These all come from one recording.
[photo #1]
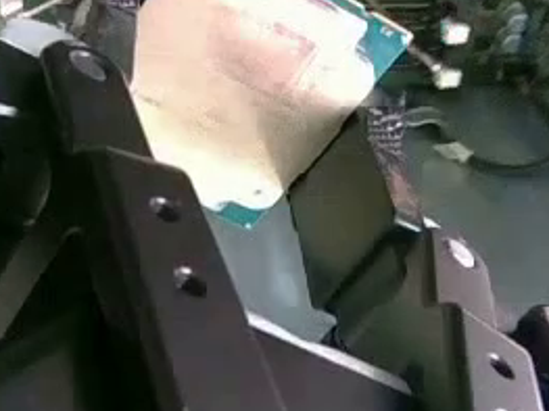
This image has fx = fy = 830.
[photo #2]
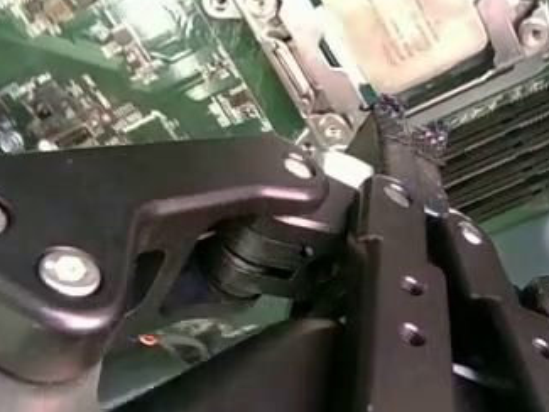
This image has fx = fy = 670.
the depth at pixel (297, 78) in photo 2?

0.210 meters

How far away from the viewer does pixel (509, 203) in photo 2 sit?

0.232 meters

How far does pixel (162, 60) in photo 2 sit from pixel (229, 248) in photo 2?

0.123 meters

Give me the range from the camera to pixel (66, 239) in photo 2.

0.077 meters

